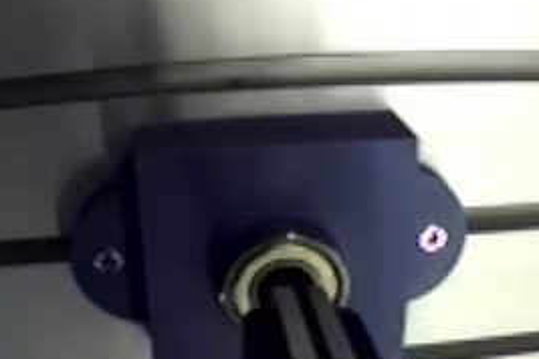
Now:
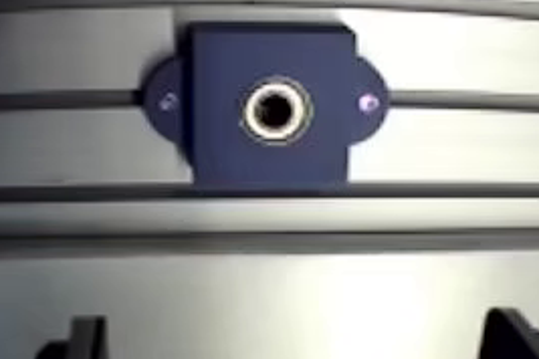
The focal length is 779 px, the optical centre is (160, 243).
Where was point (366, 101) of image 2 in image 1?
[428, 237]
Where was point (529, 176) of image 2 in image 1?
out of view
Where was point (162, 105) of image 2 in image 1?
[98, 266]
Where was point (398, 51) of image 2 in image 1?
[478, 148]
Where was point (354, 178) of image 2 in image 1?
[413, 343]
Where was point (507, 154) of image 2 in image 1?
out of view
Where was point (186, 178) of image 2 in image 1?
out of view
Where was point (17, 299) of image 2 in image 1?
out of view
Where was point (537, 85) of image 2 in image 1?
out of view
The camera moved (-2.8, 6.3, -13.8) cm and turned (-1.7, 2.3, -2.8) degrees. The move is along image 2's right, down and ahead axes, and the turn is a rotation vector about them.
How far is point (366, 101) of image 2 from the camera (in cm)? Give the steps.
In image 1: (428, 237)
Lens distortion: too large to triangulate
Depth: about 36.1 cm
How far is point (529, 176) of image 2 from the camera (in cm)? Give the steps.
In image 1: out of view, so can't triangulate
Depth: about 38.9 cm
